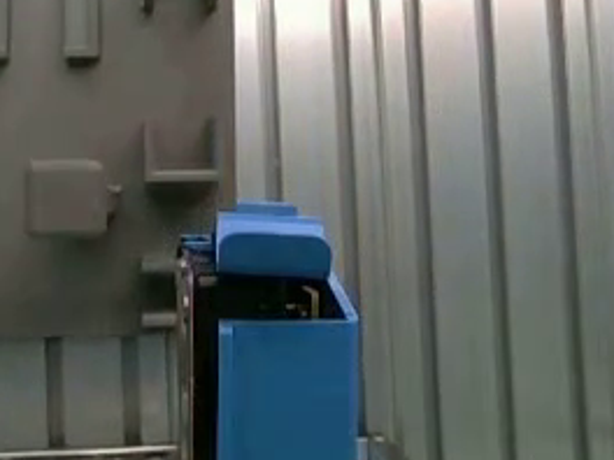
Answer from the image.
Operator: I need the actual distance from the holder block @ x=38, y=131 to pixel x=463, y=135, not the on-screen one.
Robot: 22.7 centimeters.
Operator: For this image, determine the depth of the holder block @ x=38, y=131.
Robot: 46.2 centimeters.
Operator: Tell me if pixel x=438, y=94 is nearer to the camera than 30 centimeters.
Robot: No.
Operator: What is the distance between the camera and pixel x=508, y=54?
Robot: 51.0 centimeters.
